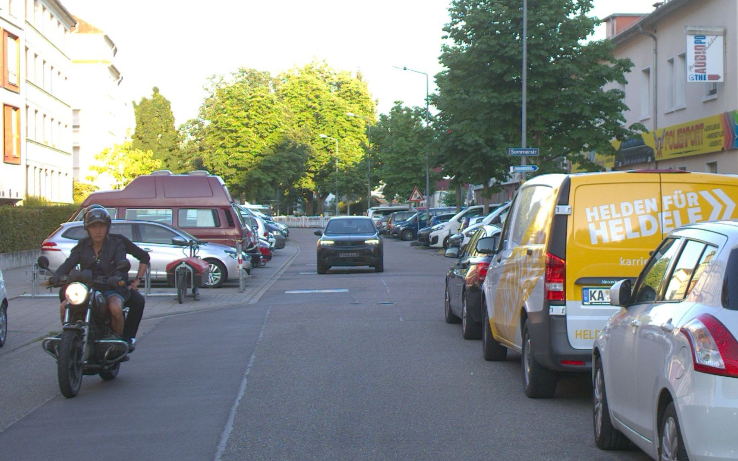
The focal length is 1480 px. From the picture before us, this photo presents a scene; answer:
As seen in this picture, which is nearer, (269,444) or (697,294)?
(697,294)

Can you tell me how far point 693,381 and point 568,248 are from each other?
15.0 ft

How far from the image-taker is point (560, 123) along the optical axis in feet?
141

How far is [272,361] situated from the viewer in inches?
605

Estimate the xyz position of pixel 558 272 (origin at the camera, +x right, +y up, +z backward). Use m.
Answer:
(1.47, -0.33, -11.47)

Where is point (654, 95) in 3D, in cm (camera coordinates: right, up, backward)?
(998, 468, -5166)

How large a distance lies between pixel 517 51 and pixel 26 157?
37.0 meters

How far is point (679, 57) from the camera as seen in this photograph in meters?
47.9

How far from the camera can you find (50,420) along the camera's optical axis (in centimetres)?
1147

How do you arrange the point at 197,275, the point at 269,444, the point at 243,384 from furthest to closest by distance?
1. the point at 197,275
2. the point at 243,384
3. the point at 269,444

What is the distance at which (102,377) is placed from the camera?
13.4 meters

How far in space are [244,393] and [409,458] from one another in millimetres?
3572

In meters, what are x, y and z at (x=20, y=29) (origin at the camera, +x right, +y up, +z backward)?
(-16.69, 9.57, -70.79)

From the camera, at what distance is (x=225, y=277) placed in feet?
103

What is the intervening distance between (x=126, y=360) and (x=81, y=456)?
166 inches

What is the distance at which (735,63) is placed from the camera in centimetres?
4027

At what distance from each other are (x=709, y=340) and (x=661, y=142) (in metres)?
43.9

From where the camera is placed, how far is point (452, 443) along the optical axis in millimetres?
9885

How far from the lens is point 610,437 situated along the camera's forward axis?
31.1ft

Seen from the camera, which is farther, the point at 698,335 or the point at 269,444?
the point at 269,444

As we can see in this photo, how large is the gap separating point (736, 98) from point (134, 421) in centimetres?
3260

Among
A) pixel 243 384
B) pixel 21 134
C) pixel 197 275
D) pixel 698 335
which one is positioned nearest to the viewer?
pixel 698 335

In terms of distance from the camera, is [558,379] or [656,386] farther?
[558,379]
